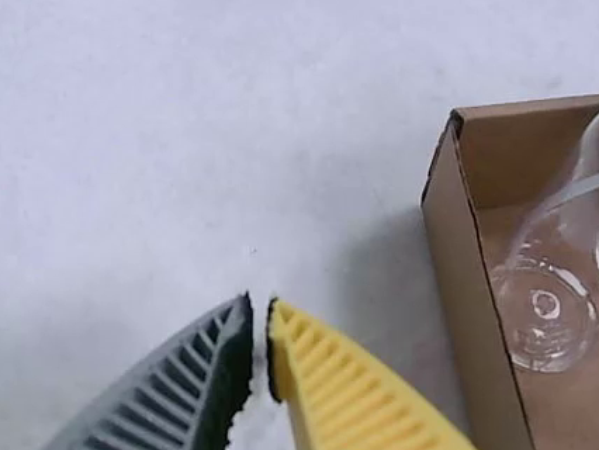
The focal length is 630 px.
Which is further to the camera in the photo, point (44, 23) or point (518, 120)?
point (44, 23)

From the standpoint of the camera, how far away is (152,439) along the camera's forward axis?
0.298ft

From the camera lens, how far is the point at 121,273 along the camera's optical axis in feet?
0.66

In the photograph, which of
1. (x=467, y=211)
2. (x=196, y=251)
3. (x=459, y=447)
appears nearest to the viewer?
(x=459, y=447)

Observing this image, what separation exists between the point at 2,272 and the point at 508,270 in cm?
16.0

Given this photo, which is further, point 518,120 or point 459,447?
point 518,120

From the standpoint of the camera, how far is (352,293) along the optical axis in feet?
0.66

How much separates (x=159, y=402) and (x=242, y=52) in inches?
6.95

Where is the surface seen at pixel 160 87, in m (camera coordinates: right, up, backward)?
(-0.052, 0.051, -0.238)

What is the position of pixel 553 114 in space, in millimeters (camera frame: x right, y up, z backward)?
(69, 30, -173)

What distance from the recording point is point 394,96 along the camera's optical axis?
0.780 ft

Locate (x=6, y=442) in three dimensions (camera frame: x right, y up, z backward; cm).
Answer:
(-8.1, -6.0, -17.8)

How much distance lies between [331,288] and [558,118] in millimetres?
83

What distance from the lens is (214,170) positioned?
0.725 feet

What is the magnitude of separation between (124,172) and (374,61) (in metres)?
0.10

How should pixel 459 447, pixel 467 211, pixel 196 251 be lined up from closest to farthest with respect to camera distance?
pixel 459 447, pixel 467 211, pixel 196 251

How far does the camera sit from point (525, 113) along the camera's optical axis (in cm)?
17.1

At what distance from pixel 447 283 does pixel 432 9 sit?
5.04 inches

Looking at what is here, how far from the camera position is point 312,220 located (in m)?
0.21

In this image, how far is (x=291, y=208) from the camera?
0.21 m

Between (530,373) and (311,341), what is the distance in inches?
3.75

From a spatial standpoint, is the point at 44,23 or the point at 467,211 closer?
the point at 467,211

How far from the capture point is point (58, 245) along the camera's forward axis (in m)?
0.21
